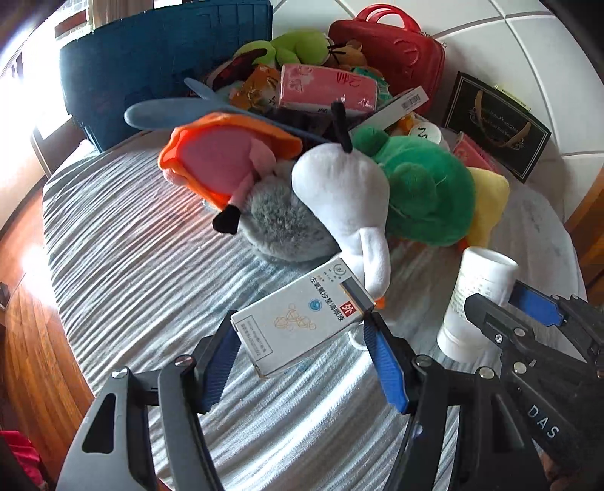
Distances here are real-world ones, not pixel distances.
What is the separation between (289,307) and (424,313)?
14.6cm

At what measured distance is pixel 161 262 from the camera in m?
0.199

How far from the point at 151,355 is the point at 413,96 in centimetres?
39.4

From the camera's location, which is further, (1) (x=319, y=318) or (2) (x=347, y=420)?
(2) (x=347, y=420)

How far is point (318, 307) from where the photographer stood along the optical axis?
9.3cm

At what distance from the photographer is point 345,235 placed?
0.145m

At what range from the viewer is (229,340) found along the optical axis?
3.70 inches

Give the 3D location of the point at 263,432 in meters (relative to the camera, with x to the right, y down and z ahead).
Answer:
(-0.026, 0.123, 0.125)

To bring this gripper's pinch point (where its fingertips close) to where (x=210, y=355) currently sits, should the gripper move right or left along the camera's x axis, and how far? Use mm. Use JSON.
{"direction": "left", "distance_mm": 34}

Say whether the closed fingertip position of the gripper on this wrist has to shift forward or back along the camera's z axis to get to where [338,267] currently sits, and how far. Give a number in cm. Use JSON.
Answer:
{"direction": "back", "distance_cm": 2.6}

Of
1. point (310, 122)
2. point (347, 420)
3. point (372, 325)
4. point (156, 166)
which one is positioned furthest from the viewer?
point (156, 166)

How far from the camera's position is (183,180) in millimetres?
169

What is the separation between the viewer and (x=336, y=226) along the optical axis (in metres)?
0.146

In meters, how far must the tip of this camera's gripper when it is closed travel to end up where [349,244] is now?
0.055

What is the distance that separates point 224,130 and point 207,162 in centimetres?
3.0

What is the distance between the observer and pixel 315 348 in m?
0.086

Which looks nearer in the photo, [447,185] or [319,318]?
[319,318]

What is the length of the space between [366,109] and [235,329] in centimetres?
26.3

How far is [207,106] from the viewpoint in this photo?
5.93 inches

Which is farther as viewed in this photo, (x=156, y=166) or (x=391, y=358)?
(x=156, y=166)

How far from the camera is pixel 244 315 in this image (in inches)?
3.63

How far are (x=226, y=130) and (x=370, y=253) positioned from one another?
0.148 meters

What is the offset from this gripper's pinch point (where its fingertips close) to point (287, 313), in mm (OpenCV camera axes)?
(-5, -11, -38)

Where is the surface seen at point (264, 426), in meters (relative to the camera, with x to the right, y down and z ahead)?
(-0.026, 0.119, 0.127)

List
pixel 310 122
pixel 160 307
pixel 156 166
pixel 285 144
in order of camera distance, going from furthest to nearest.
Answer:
pixel 156 166, pixel 310 122, pixel 285 144, pixel 160 307

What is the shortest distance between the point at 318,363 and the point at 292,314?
87 millimetres

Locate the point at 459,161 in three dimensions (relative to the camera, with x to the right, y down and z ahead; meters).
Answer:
(0.138, -0.082, 0.156)
